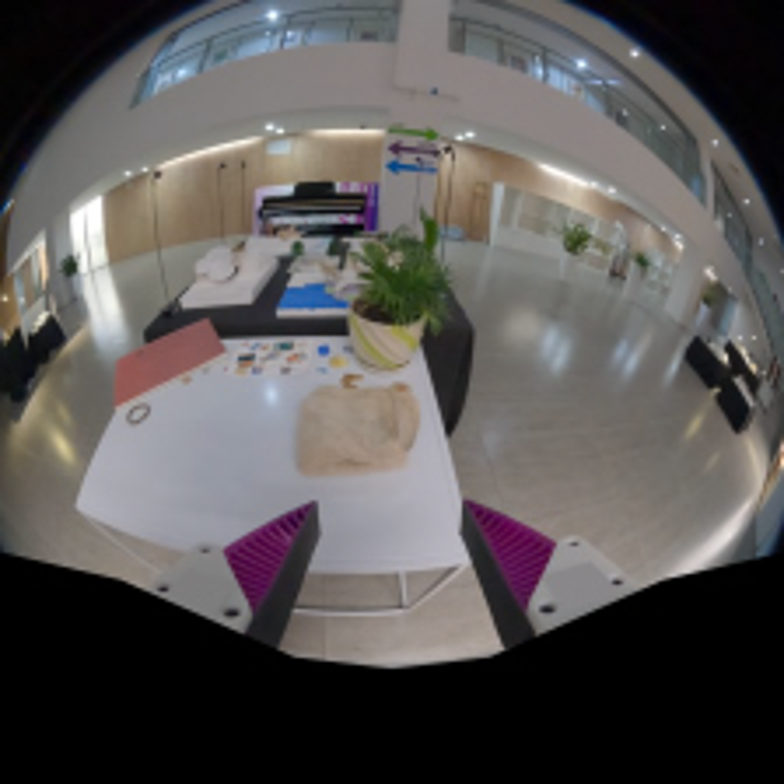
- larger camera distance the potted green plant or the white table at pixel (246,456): potted green plant
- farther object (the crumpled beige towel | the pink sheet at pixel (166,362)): pink sheet
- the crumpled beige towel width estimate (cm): 23.4
